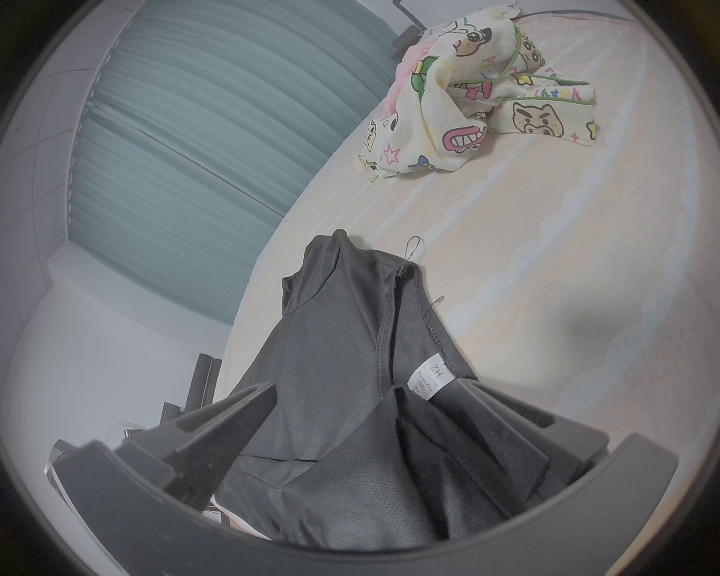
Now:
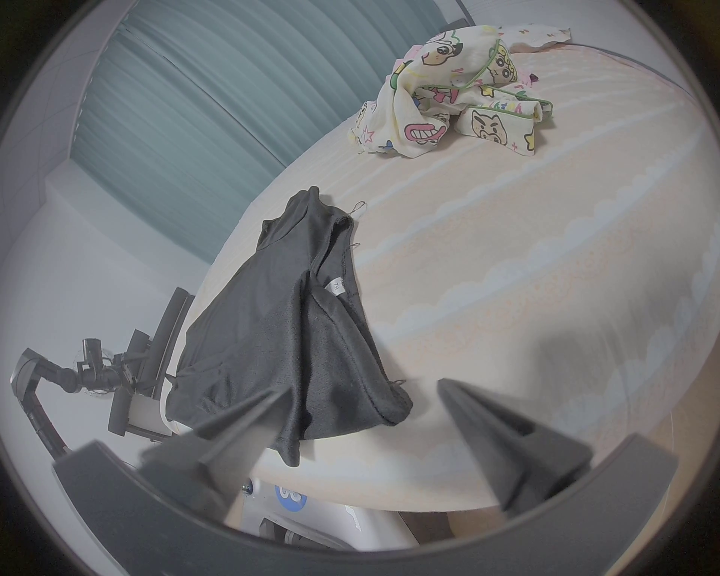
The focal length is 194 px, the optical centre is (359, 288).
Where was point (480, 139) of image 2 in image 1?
[525, 134]
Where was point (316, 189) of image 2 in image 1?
[343, 232]
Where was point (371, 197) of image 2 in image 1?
[425, 228]
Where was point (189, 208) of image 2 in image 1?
[198, 273]
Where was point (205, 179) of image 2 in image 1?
[207, 243]
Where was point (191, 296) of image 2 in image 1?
[217, 361]
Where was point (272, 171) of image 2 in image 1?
[270, 222]
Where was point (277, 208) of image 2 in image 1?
[291, 260]
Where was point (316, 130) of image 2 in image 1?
[305, 173]
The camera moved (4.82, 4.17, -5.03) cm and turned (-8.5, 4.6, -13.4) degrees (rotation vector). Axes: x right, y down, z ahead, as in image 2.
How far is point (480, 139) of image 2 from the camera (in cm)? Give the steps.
Match in image 1: (525, 134)
Lens distortion: too large to triangulate
Depth ≈ 16.2 cm
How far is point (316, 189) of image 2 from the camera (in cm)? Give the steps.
Match in image 1: (343, 232)
Lens distortion: too large to triangulate
Depth ≈ 26.8 cm
